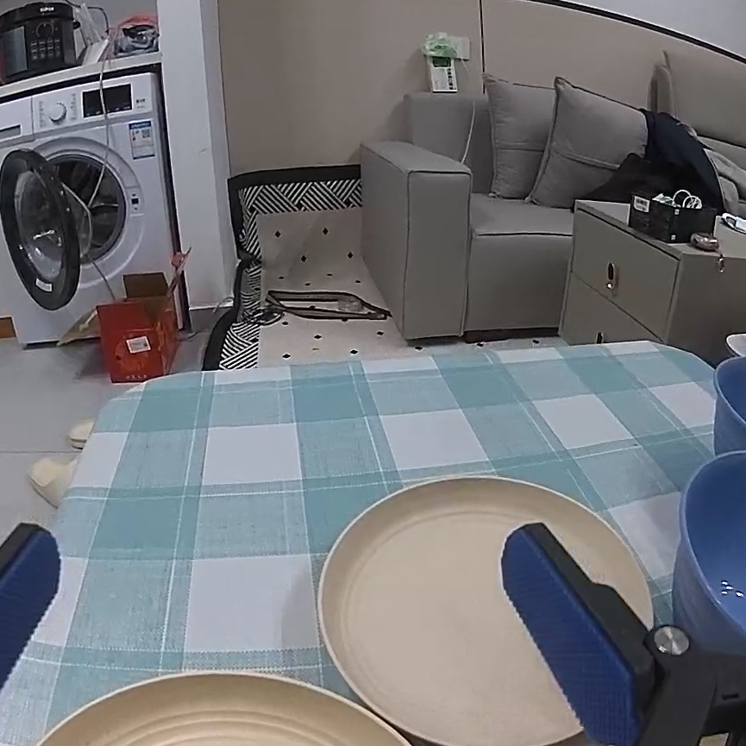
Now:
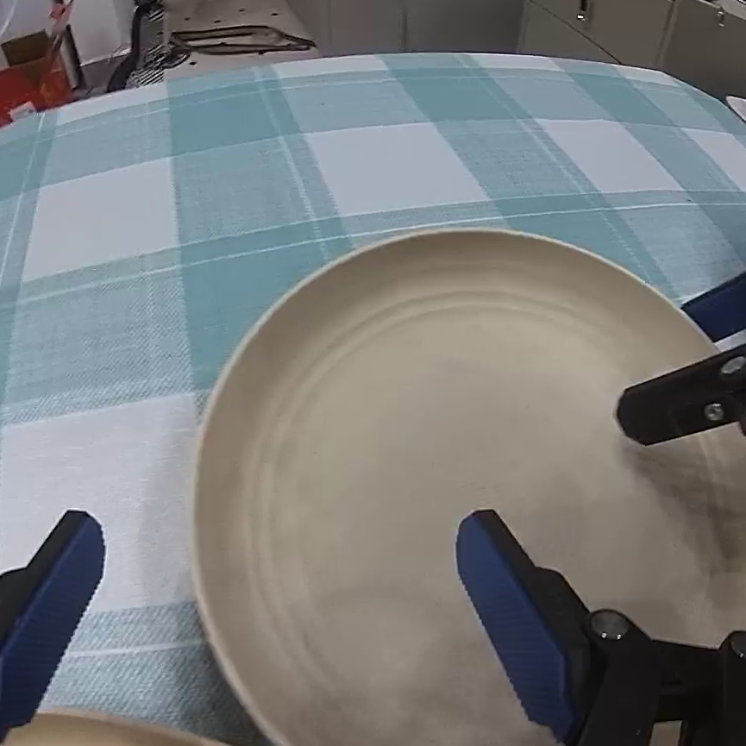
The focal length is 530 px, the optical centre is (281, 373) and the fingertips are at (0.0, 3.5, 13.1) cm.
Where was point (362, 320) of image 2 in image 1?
[411, 522]
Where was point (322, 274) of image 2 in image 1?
[388, 499]
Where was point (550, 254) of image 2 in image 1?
[521, 490]
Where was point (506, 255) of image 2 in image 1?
[494, 490]
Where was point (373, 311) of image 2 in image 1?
[417, 518]
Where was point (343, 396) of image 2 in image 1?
[390, 558]
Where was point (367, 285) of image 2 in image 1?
[415, 504]
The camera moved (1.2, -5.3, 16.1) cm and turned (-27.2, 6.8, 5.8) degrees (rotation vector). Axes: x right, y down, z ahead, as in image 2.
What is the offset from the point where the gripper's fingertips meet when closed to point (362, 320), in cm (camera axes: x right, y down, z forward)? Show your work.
In image 1: (411, 522)
Lens distortion: too large to triangulate
Estimated depth ≈ 18.0 cm
Right of the camera = (x − centre x) × depth / focal length = (362 − 281) × 18.0 / 530 = 2.8 cm
Down from the camera = (y − centre y) × depth / focal length = (320 − 373) × 18.0 / 530 = -1.8 cm
From the fingertips = (right, down, depth) − fingertips = (2.8, -1.8, 18.0) − (0.0, 3.5, 13.1) = (2.8, -5.3, 4.9) cm
Between the fingers? no
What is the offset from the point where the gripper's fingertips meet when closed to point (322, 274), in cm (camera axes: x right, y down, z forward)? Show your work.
In image 1: (388, 499)
Lens distortion: too large to triangulate
Estimated depth ≈ 17.1 cm
Right of the camera = (x − centre x) × depth / focal length = (322 − 281) × 17.1 / 530 = 1.3 cm
Down from the camera = (y − centre y) × depth / focal length = (274 − 373) × 17.1 / 530 = -3.2 cm
From the fingertips = (right, down, depth) − fingertips = (1.3, -3.2, 17.1) − (0.0, 3.5, 13.1) = (1.3, -6.7, 4.0) cm
Between the fingers? no
